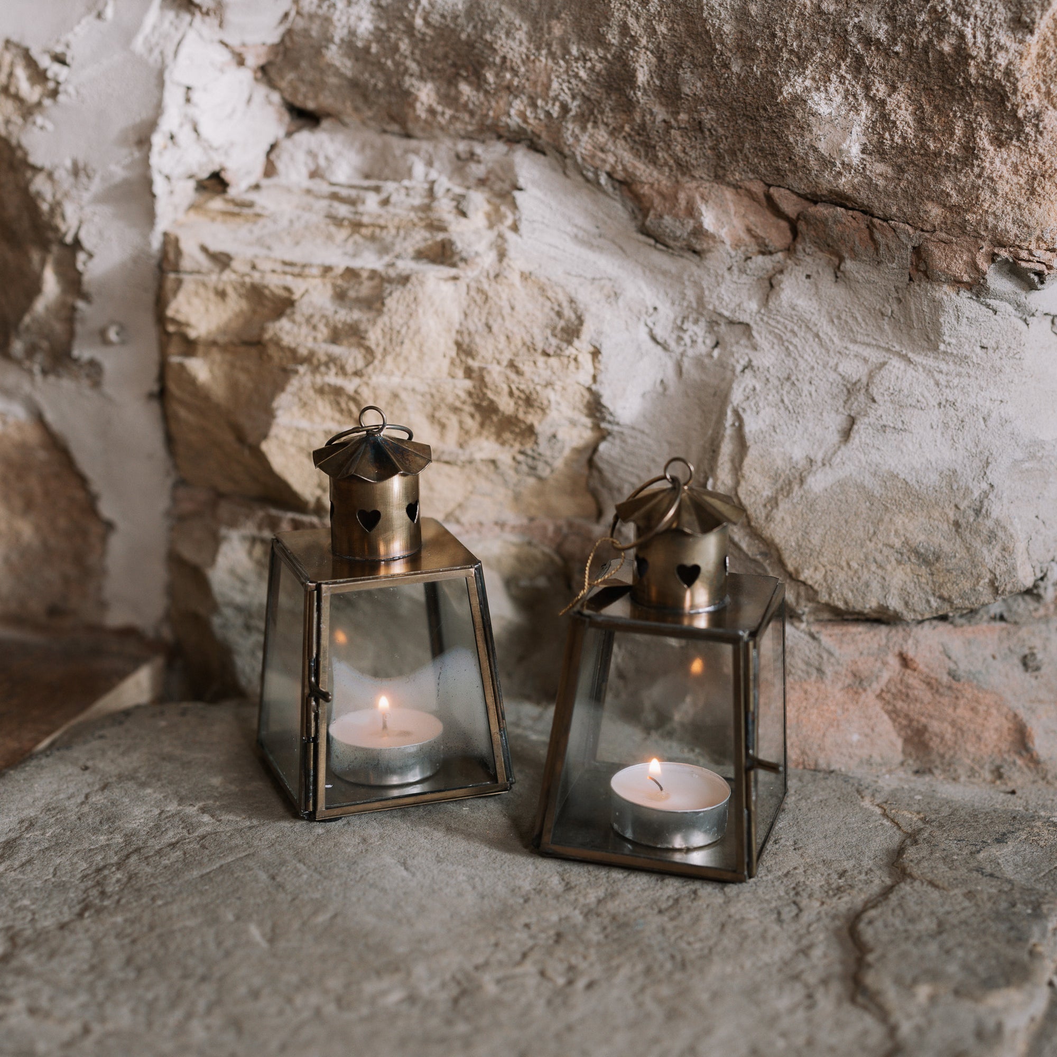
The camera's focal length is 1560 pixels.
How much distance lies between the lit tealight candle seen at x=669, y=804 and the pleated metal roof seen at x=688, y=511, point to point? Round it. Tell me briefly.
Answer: I'd say 10 cm.
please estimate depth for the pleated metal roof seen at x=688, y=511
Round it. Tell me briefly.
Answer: About 49 cm from the camera.
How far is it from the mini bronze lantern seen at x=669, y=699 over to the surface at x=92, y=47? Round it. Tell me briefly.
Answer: 32 cm or so.
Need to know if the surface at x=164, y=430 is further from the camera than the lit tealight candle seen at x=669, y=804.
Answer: yes
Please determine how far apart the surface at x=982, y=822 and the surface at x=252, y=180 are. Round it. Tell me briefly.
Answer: About 36 cm.
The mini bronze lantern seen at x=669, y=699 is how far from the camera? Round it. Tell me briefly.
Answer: Roughly 54 cm.
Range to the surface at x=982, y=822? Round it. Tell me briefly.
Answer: Roughly 53 cm.
